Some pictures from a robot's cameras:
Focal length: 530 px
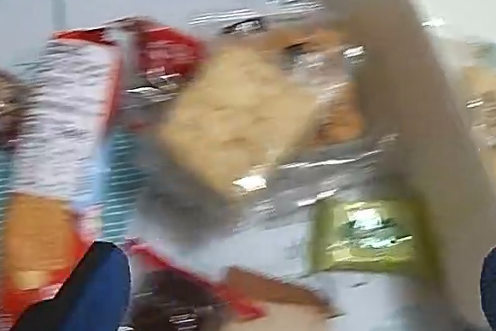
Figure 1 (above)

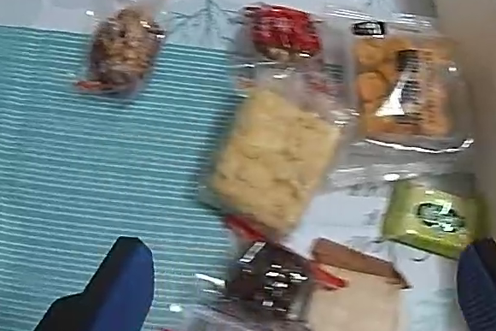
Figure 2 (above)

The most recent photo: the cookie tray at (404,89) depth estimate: 343 millimetres.
